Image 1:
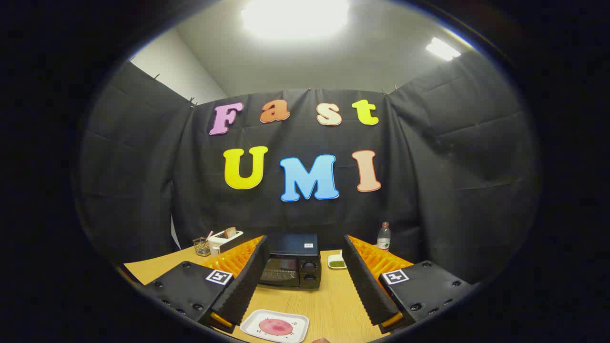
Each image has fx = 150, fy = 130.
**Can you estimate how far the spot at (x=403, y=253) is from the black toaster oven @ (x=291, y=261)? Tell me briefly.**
Best guess: 80.7 centimetres.

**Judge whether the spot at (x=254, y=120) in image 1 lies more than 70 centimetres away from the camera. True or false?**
true

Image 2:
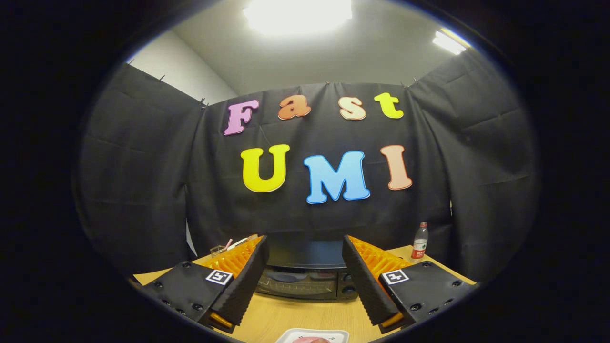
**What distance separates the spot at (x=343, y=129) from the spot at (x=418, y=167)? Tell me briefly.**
53.5 centimetres or so.

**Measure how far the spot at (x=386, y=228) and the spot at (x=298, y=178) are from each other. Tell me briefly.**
Just about 58.9 centimetres.

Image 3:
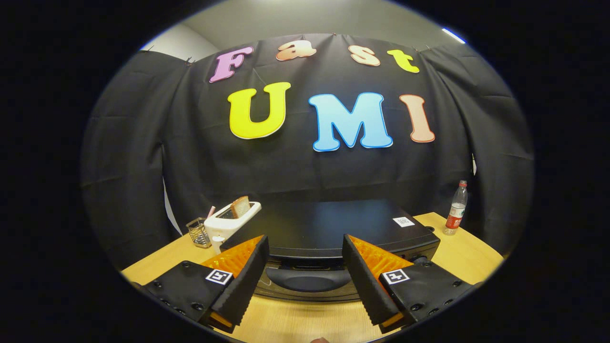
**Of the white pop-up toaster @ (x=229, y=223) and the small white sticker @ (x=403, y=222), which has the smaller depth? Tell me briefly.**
The small white sticker, by the look of it.

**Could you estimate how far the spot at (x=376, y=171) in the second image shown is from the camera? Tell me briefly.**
79.7 centimetres or so.

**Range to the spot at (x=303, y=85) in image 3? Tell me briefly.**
Estimated at 59.1 centimetres.

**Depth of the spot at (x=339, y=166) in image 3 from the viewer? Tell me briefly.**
It's about 60.6 centimetres away.

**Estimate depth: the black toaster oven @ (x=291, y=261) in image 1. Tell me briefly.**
Estimated at 35.9 centimetres.

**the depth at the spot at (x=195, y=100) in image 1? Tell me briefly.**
Estimated at 114.2 centimetres.

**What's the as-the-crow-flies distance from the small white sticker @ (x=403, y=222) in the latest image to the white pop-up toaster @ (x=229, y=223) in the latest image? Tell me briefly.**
The distance is about 33.5 centimetres.

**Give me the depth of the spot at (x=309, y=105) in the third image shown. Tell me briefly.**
I'd estimate 59.5 centimetres.

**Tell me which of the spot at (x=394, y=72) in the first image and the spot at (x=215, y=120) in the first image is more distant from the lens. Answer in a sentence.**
It would be the spot at (x=394, y=72) in the first image.

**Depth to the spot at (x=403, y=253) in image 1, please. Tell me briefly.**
Close to 71.0 centimetres.

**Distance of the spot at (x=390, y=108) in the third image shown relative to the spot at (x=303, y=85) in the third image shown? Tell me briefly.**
roughly 42.3 centimetres

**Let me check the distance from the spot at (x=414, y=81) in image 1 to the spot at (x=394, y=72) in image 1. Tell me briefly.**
Around 91.9 centimetres.

